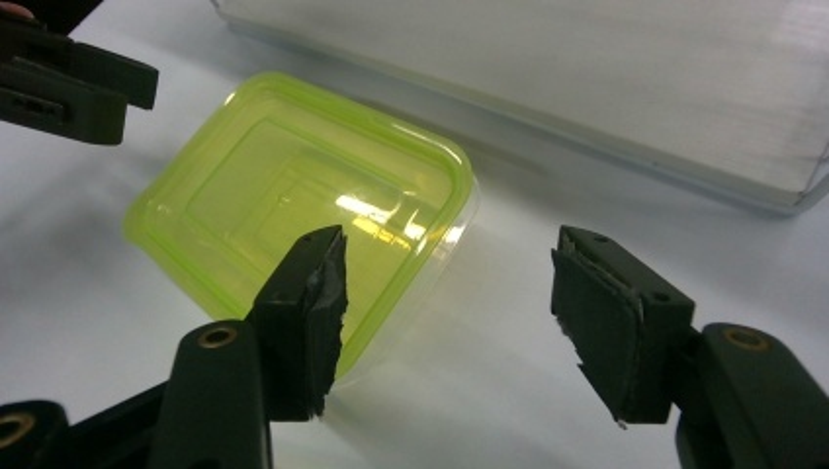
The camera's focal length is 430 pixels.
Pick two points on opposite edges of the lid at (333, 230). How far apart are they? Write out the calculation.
Real size ~ 14.6 cm
Opposite edges: (180, 151), (435, 283)
Size in pixels = sqrt((435 - 180)**2 + (283 - 151)**2) = 287 px
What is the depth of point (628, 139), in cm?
19.1
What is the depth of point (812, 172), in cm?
16.2
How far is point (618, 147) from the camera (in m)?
0.20
